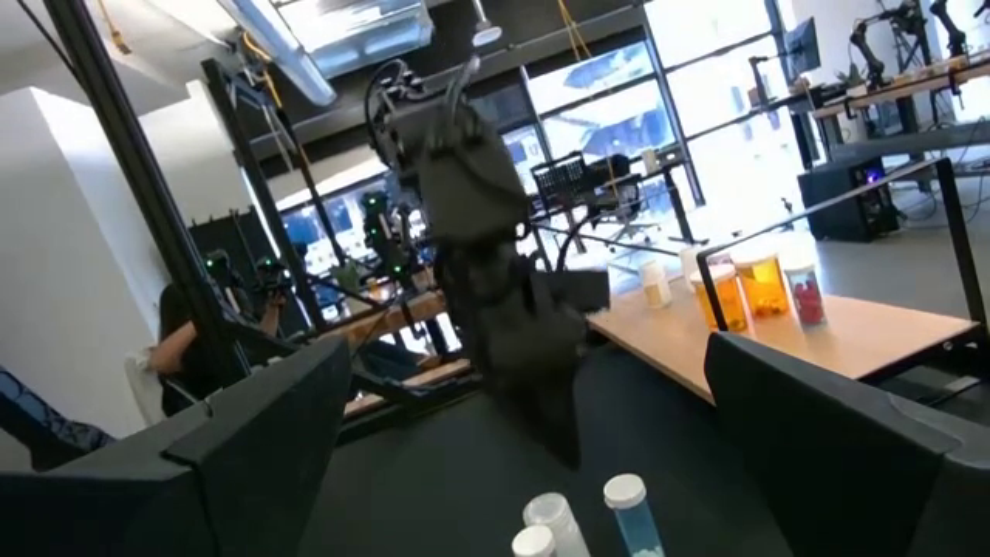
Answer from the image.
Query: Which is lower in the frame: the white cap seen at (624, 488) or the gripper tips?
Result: The white cap seen at (624, 488)
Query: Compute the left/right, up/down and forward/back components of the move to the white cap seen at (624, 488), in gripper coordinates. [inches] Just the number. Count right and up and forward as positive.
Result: (3.0, -7.4, 6.4)
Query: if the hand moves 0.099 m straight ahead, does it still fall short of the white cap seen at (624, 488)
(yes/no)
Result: Yes
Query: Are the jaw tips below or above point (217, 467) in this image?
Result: Above
